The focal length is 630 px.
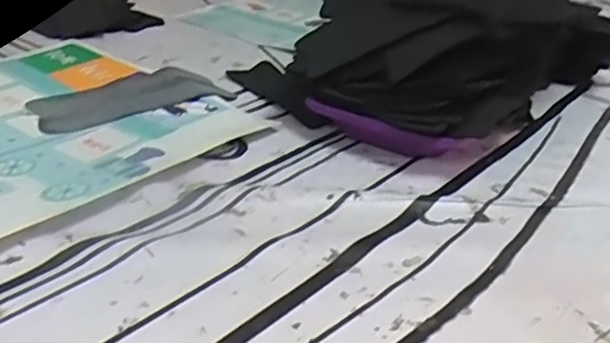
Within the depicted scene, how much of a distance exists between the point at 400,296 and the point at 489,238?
114 millimetres

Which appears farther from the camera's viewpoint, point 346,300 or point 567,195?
point 567,195

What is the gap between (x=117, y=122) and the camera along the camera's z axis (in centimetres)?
65.9

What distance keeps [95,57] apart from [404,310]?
1.813 ft

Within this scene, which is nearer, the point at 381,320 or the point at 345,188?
the point at 381,320

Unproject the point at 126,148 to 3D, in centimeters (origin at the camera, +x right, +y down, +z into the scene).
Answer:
(-17.1, -2.2, 60.4)

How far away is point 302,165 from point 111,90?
0.848 feet

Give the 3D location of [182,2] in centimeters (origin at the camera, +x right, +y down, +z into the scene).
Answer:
(-22.0, -30.5, 113.6)

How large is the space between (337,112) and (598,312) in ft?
1.017

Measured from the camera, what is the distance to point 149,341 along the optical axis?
15.74 inches

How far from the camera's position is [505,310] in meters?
0.445

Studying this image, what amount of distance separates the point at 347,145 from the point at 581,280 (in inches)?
10.54

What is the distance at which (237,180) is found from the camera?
0.587 meters

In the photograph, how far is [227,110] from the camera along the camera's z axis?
27.59 inches

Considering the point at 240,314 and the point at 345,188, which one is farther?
the point at 345,188

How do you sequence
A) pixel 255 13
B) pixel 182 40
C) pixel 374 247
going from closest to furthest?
pixel 374 247 → pixel 182 40 → pixel 255 13

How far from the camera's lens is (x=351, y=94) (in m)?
0.633

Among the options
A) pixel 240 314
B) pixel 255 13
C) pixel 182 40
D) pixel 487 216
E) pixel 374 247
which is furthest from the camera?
pixel 255 13

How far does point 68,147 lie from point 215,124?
14.8cm

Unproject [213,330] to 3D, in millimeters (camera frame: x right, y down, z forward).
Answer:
(-60, 104, 415)

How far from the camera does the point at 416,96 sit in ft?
1.982

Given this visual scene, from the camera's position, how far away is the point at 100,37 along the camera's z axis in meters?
0.911

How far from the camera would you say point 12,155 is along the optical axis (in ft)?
1.941
